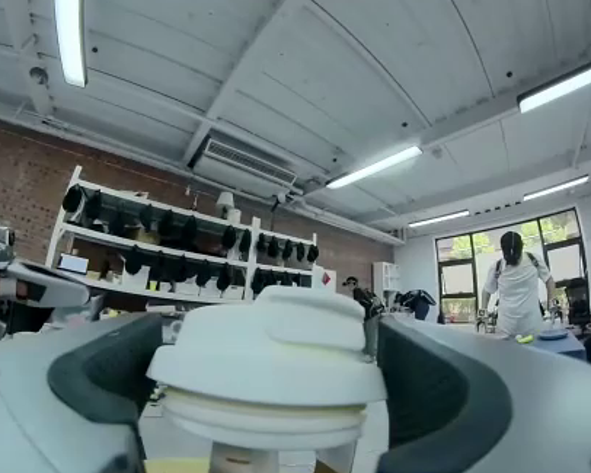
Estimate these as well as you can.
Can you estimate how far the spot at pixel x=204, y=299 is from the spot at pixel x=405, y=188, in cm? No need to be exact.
Measured point to point, the spot at pixel x=405, y=188 and the spot at pixel x=204, y=299 are 349cm apart.
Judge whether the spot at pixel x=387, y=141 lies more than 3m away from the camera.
nope
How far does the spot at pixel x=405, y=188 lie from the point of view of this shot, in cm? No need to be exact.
In camera coordinates, the spot at pixel x=405, y=188 has a depth of 359cm.
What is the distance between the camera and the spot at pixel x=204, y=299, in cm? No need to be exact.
From where the picture was taken, the spot at pixel x=204, y=299 is about 212cm away.
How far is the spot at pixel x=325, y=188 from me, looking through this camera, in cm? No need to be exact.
The z-distance from the camera to the spot at pixel x=325, y=188 is 343cm.
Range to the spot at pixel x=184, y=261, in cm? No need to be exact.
Along the camera's viewing axis, the spot at pixel x=184, y=261 is 201cm out.
